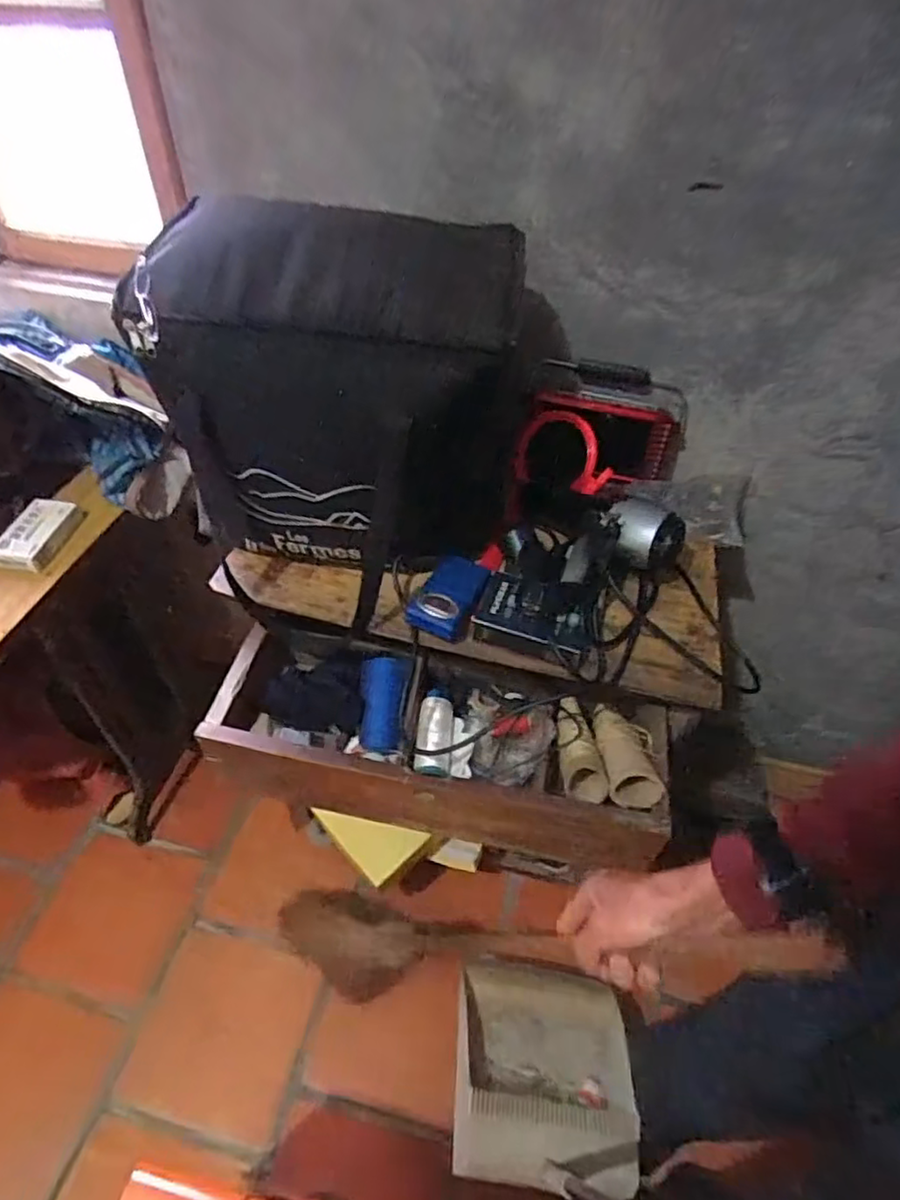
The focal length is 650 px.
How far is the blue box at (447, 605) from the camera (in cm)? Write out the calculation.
Endpoints: (462, 557), (430, 635)
Actual size ≈ 10.0 cm
Size in the image = sqrt((462 - 430)^2 + (635 - 557)^2) = 84 px
Depth = focal length * actual size / size in the image = 650 * 10.0 / 84 = 77.4 cm
